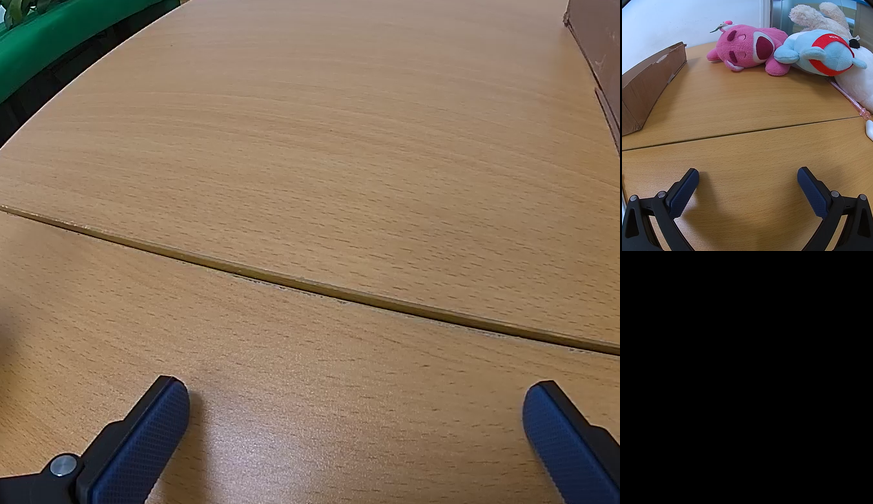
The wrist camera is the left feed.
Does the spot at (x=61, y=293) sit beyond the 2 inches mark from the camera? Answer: Yes.
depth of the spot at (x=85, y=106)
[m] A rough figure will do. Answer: 0.25
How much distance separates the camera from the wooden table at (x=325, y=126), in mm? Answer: 200
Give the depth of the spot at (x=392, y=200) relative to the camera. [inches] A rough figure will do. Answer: 6
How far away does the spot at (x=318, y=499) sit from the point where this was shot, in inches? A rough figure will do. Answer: 4
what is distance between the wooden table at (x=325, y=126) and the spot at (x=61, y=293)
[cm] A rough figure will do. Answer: 15
